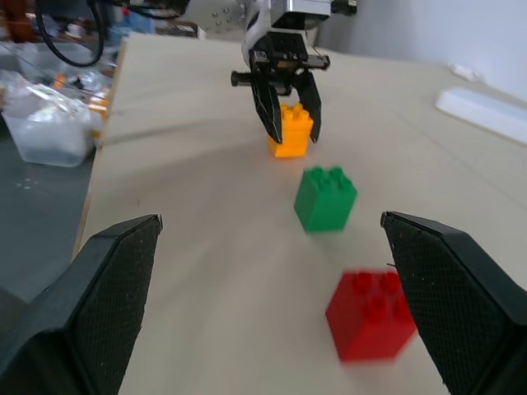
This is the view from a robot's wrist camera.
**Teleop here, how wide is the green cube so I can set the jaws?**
Approximately 4.7cm

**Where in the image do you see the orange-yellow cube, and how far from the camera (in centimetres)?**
(290,130), 30.6cm

